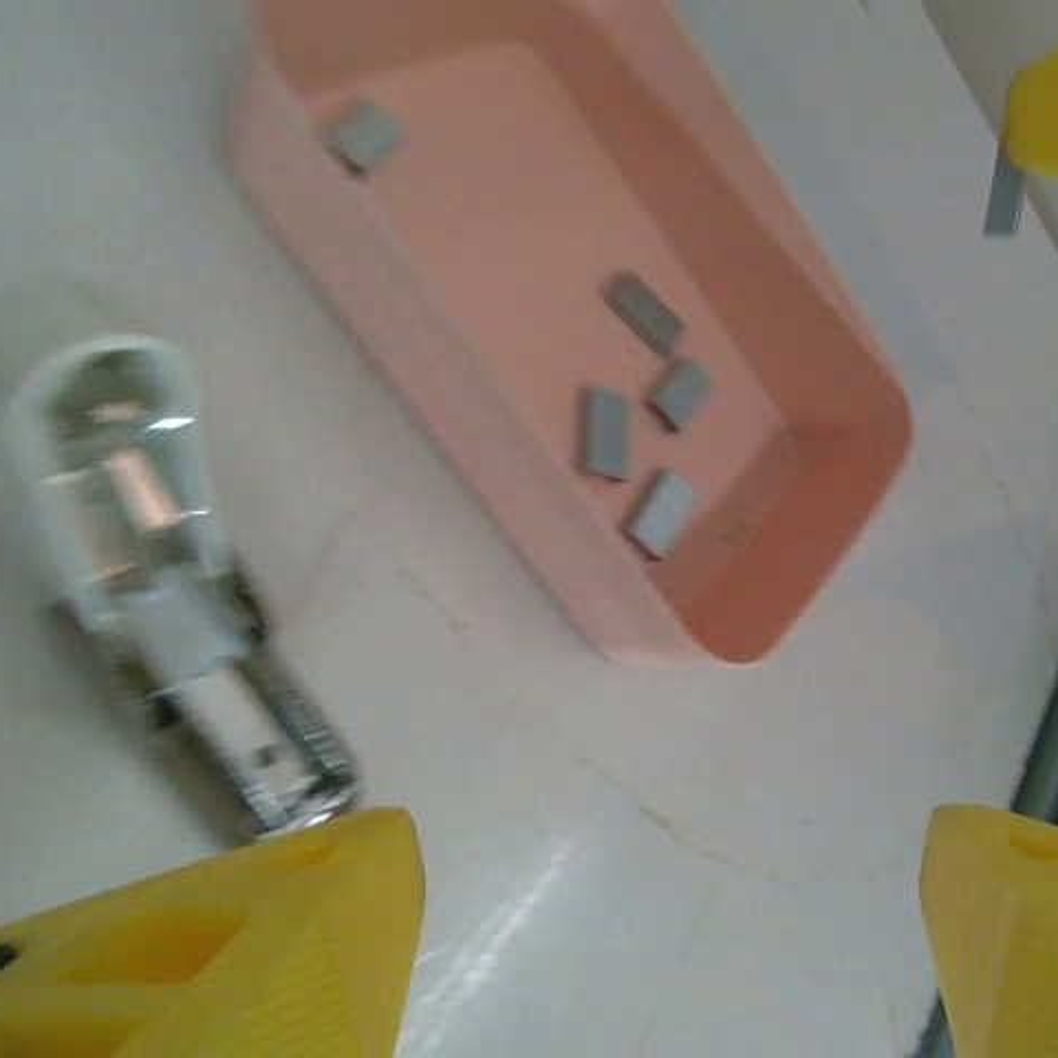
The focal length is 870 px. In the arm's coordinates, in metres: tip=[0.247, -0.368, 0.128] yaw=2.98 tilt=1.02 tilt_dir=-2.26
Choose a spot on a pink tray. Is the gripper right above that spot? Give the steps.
Pink tray: pixel (576, 153)
Going straight down, the gripper lands at: (324, 860)
Offset right in the picture ≈ 0.047 m
Offset up in the picture ≈ 0.205 m
Picture right, in the arm's axes = (cos(yaw), sin(yaw)) = (cos(2.98), sin(2.98)) = (-0.987, 0.161)
Picture up, in the arm's axes = (-sin(yaw), cos(yaw)) = (-0.161, -0.987)
Move = offset right * picture right + offset up * picture up = 0.047 * (-0.987, 0.161) + 0.205 * (-0.161, -0.987) = (-0.079, -0.195) m
Target = tip + move = (0.247, -0.368) + (-0.079, -0.195) = (0.168, -0.563) m
Distance to move = sqrt((-0.079)^2 + (-0.195)^2) = 0.210 m
Lined up (within 0.02 m)? 0.210 >= 0.02, so no
